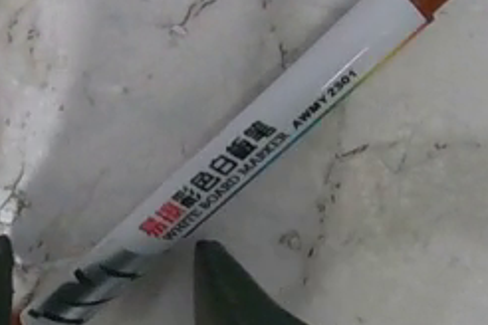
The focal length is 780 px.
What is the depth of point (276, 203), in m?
0.148
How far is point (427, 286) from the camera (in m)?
0.148
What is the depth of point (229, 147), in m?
0.140
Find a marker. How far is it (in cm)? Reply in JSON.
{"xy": [397, 10], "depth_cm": 13.0}
